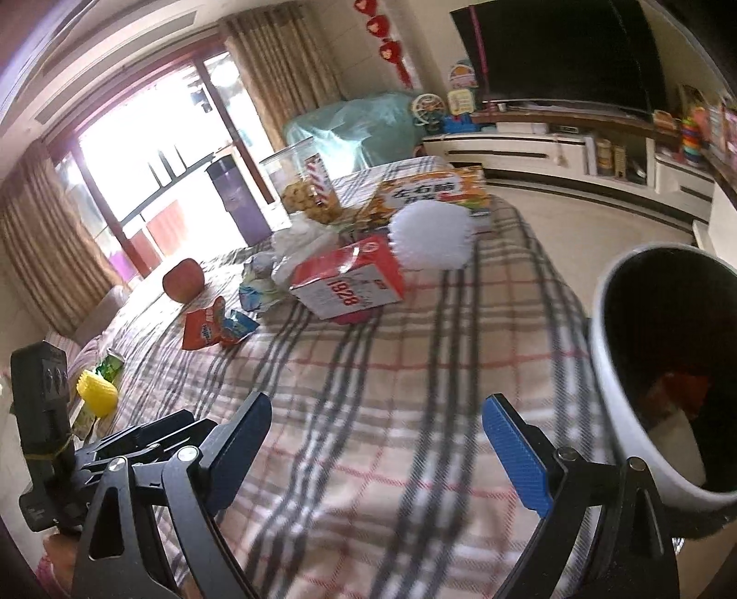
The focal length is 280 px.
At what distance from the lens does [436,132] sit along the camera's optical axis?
1.623 meters

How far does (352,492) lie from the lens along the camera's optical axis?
12.9 cm

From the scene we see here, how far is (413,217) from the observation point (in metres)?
0.203

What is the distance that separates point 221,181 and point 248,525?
540 mm

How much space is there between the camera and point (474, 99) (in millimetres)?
1310

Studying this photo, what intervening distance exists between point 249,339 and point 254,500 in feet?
0.561

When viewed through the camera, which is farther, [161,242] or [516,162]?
[161,242]

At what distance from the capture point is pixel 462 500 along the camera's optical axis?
10.9 cm

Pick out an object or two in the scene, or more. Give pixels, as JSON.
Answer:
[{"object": "yellow cup", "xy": [98, 400]}, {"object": "white trash bin", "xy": [617, 415]}]

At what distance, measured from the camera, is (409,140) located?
5.383ft

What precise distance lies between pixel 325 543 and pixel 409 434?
0.257 ft

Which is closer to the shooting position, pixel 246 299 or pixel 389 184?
pixel 246 299

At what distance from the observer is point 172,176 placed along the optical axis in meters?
2.296

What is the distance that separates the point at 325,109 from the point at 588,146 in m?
1.947

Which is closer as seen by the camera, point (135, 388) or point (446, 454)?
point (446, 454)

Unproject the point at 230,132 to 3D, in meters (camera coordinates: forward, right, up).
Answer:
(1.778, -1.190, 1.527)

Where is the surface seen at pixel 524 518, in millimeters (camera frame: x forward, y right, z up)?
(89, 67, -90)

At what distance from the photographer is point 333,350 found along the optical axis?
21.7 cm
